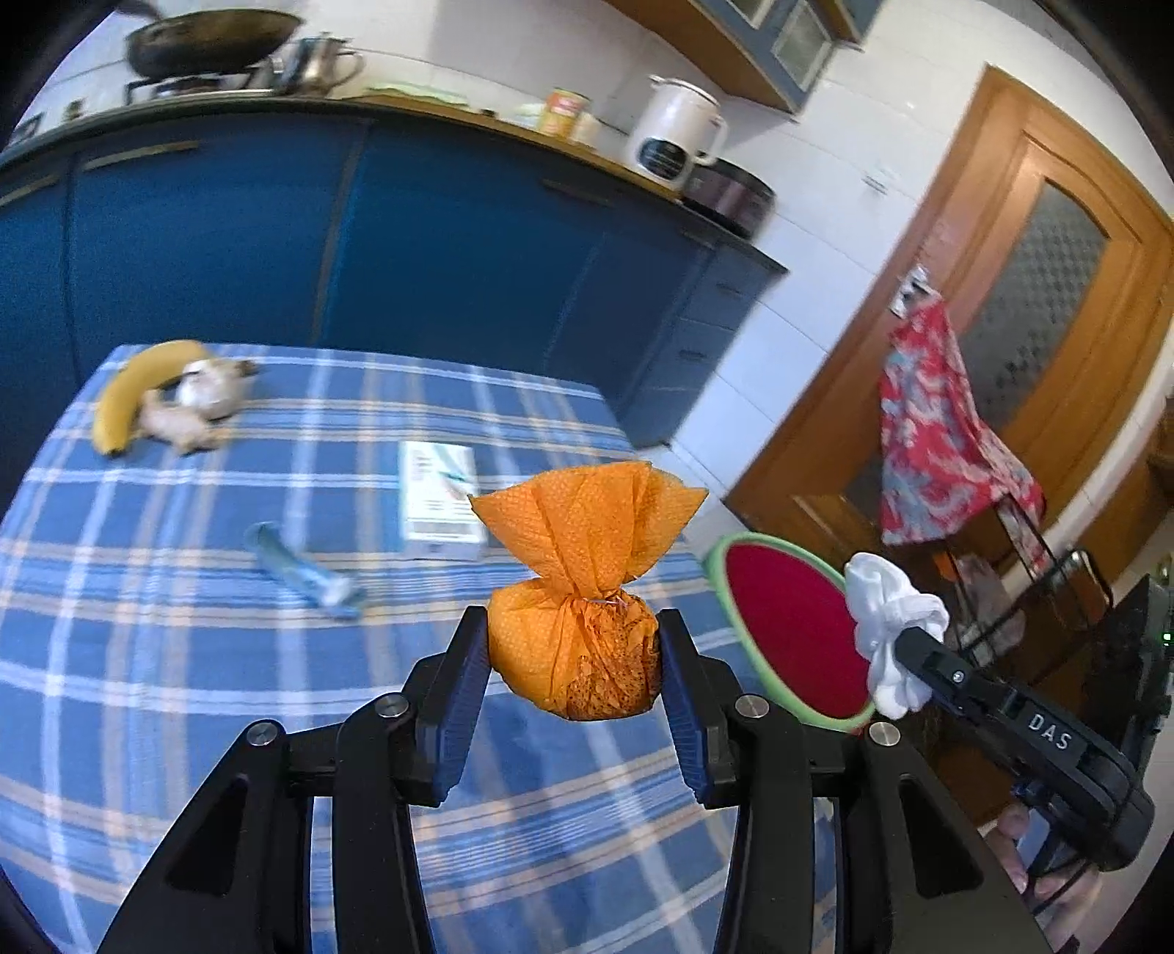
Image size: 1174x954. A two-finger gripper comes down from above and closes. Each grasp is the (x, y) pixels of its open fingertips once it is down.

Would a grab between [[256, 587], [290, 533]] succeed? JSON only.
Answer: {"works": true}

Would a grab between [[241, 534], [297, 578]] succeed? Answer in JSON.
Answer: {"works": false, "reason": "slips"}

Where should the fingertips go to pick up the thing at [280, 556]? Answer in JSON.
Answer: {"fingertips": [[254, 600], [298, 525]]}

